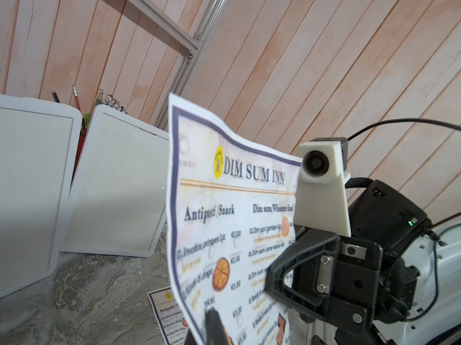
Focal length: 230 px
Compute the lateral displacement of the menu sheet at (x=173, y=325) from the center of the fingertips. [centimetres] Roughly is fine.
Should be 5cm left.

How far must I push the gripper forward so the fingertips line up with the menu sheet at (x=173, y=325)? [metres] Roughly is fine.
0.17m ahead.

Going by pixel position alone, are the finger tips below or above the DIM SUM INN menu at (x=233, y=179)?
In the 2D image, the finger tips are below the DIM SUM INN menu at (x=233, y=179).

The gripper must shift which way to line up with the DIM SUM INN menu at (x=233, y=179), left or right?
Pretty sure it's right.

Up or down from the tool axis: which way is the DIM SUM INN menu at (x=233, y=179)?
Shift up.

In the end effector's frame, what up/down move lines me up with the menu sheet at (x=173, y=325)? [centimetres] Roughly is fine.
Go 25cm down.

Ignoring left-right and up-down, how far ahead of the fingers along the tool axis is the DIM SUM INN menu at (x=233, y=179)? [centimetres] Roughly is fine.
Approx. 3cm.

